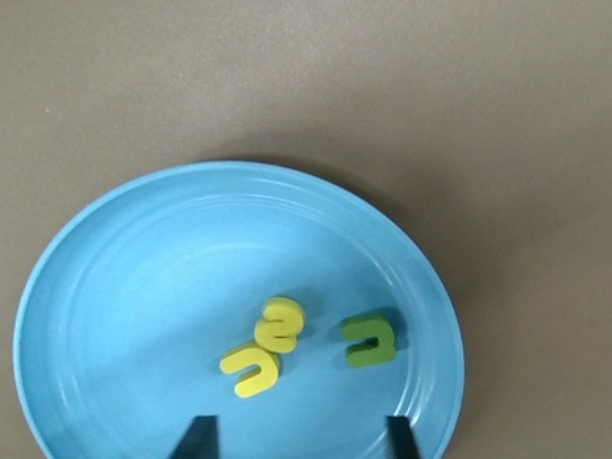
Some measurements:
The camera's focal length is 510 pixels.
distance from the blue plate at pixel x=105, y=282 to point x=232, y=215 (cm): 6.6
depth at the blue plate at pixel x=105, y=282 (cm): 23.3
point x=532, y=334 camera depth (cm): 23.8
